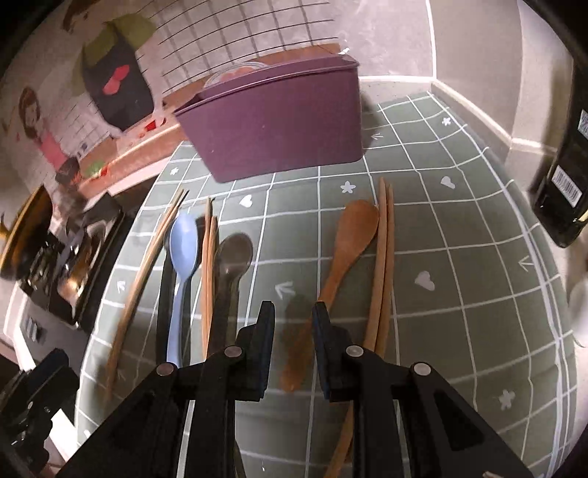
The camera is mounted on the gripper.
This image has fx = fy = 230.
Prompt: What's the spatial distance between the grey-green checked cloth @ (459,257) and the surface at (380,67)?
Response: 29.6 cm

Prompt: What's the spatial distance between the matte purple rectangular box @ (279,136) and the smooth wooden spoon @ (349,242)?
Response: 12.5 cm

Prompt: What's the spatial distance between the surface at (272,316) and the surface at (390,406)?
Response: 7.2 cm

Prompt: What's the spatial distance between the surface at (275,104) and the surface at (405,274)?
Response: 17.6 cm

